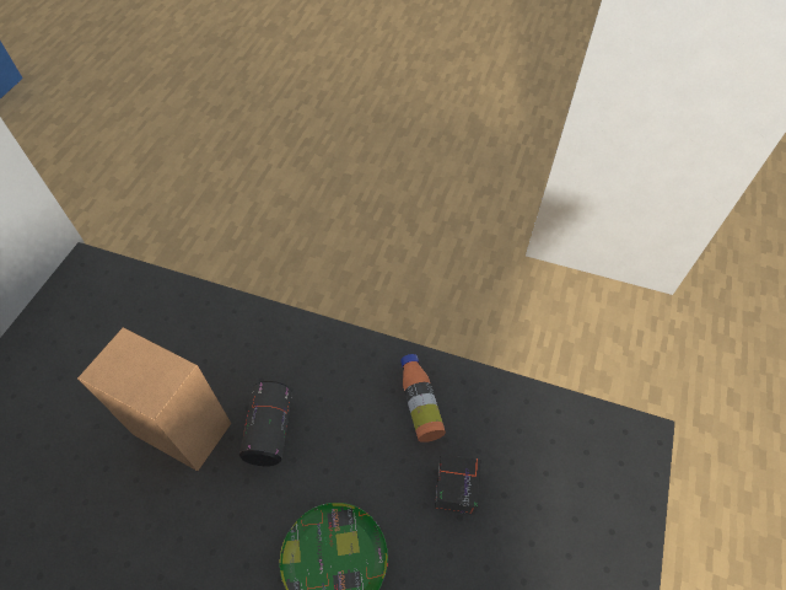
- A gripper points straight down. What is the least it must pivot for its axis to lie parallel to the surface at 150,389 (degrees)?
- About 90 degrees
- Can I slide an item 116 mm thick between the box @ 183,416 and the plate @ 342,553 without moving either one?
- Yes
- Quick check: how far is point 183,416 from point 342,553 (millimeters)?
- About 308 mm
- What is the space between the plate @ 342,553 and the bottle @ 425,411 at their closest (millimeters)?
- About 139 mm
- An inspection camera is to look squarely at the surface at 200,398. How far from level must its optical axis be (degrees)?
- About 0 degrees
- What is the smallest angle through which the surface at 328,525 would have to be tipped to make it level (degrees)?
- About 1 degree
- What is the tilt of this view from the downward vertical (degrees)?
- About 34 degrees
